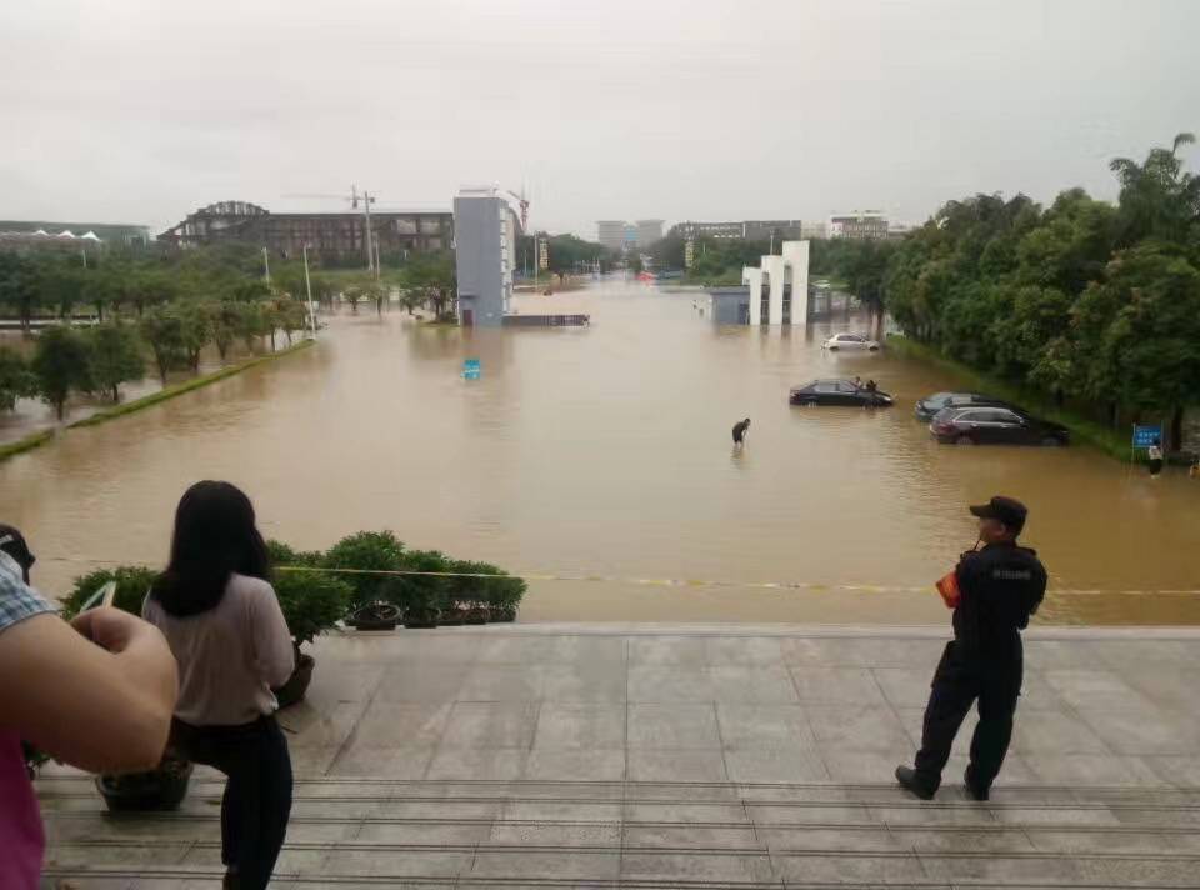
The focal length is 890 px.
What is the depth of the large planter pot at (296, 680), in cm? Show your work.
Edges: (310, 655), (282, 710)
True span ≈ 34.5 cm
Apparent span = √((310 − 282)² + (710 − 655)²) = 62 px
Depth = focal length × true span ÷ apparent span = 890 × 34.5 ÷ 62 = 495.2 cm
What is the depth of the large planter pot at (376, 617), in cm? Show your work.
Edges: (345, 620), (401, 620)
True span ≈ 41.5 cm
Apparent span = 401 − 345 = 56 px
Depth = focal length × true span ÷ apparent span = 890 × 41.5 ÷ 56 = 659.6 cm
